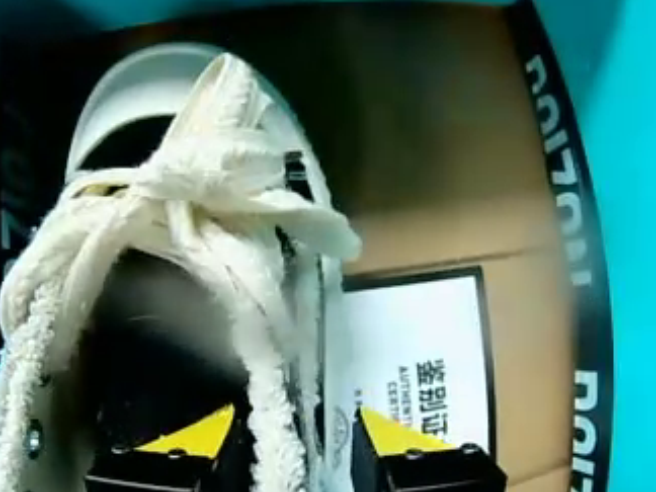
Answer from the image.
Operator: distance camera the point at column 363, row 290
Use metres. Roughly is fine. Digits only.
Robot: 0.18
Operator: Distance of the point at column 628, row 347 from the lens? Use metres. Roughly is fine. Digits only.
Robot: 0.14
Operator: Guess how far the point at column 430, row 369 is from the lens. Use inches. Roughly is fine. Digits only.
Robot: 7
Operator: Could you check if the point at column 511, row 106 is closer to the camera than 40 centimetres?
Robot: Yes.
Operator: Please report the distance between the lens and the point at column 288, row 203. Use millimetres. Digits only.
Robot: 99
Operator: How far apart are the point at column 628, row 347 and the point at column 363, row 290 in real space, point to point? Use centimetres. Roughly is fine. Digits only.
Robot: 12
